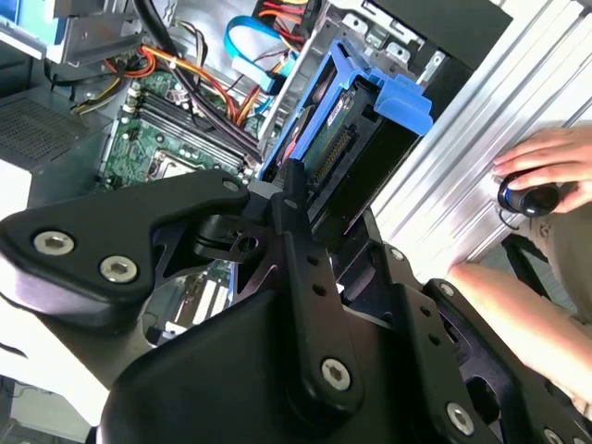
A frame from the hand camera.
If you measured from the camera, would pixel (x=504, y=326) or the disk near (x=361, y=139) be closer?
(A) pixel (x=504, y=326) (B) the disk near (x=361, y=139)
(B) the disk near (x=361, y=139)

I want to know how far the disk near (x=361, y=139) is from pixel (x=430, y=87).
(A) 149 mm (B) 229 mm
(A) 149 mm

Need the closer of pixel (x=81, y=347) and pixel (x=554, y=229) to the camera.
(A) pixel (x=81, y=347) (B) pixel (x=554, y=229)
(A) pixel (x=81, y=347)

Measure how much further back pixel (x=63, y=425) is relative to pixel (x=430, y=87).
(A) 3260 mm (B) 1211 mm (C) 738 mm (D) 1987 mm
(D) 1987 mm

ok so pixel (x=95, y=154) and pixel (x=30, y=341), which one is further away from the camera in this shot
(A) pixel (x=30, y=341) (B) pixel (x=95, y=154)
(B) pixel (x=95, y=154)

